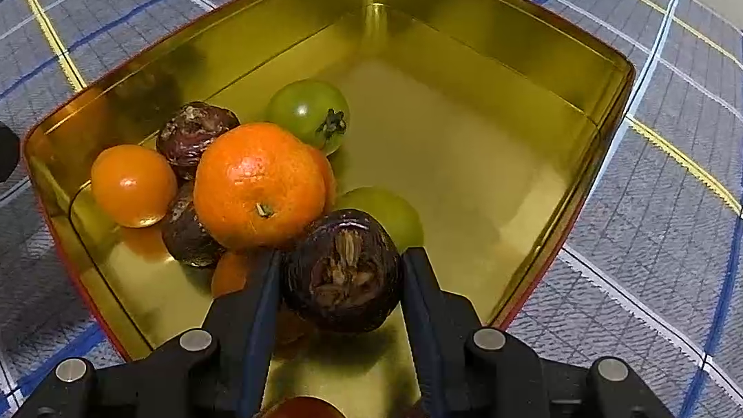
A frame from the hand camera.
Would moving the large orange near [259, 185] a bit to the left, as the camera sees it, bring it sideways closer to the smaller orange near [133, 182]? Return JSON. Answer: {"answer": "yes"}
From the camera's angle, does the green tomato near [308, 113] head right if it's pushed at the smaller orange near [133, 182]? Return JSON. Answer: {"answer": "no"}
